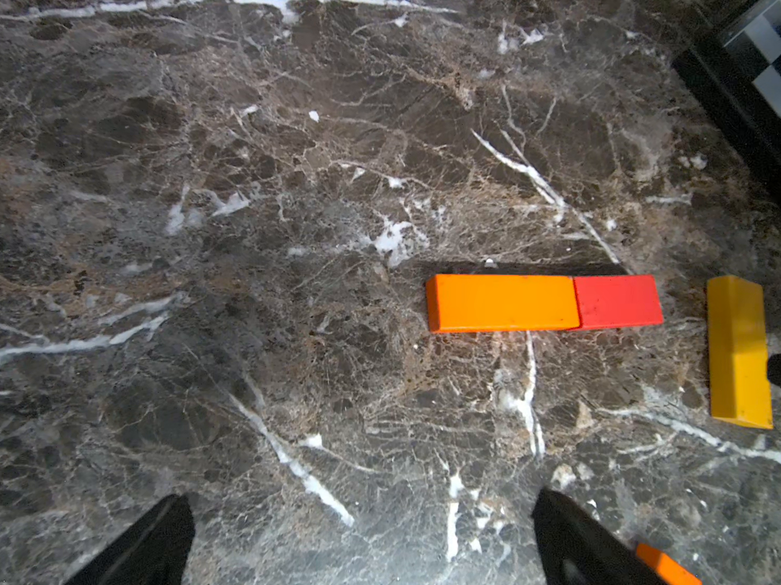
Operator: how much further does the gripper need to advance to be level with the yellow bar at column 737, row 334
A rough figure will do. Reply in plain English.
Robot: The yellow bar at column 737, row 334 lies ahead of the gripper tips, along the gripper axis, by 14 cm.
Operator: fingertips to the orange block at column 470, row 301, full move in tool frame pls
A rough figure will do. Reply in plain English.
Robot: To bring the fingertips to the orange block at column 470, row 301, the gripper must move 6 cm right, 0 cm up and 11 cm forward.
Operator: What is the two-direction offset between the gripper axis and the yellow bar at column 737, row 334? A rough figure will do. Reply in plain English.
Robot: Aligning the claw with the yellow bar at column 737, row 334 in the gripper's frame takes 25 cm right and 3 cm down.
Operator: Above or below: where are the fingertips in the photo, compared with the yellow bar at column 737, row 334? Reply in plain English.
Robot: The fingertips appear below the yellow bar at column 737, row 334 in the photo.
